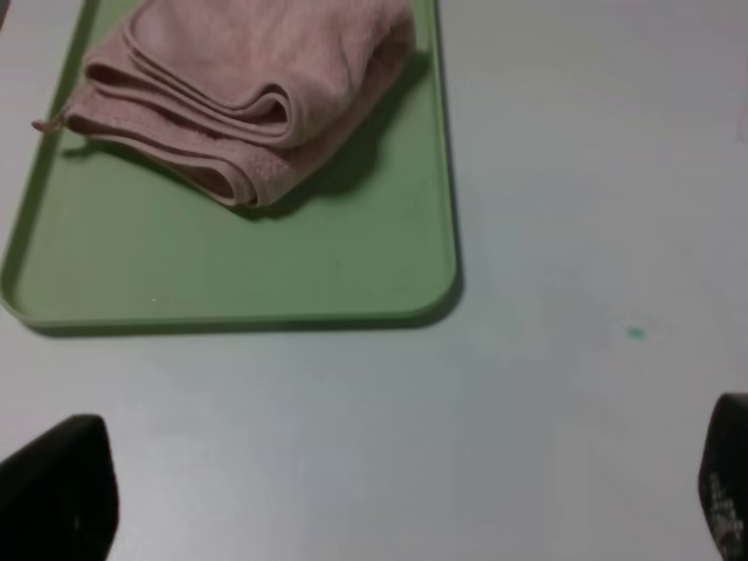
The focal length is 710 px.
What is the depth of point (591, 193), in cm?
42.5
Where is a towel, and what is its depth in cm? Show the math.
Pixel: (240, 94)
Edge pixels: (68, 103), (375, 103)
Span in pixels = 375 − 68 = 307 px
Physical span ≈ 18.7 cm
Distance = focal length × physical span / span in pixels = 710 × 18.7 / 307 = 43.2 cm
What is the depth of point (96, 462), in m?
0.10
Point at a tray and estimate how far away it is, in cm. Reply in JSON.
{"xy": [120, 250], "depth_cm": 40.7}
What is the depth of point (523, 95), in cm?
47.0
